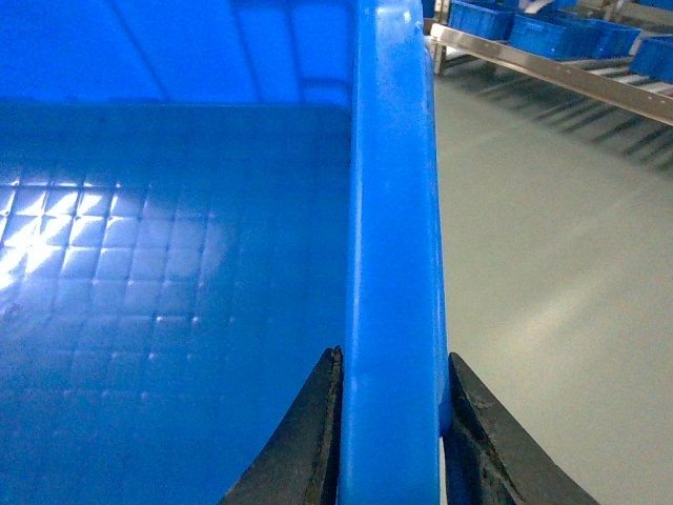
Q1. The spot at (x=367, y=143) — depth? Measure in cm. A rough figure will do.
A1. ~9 cm

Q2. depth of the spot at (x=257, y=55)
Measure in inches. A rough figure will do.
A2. ~9 in

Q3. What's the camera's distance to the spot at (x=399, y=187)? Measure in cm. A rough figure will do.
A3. ~8 cm

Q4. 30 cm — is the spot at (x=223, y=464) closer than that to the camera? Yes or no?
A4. yes

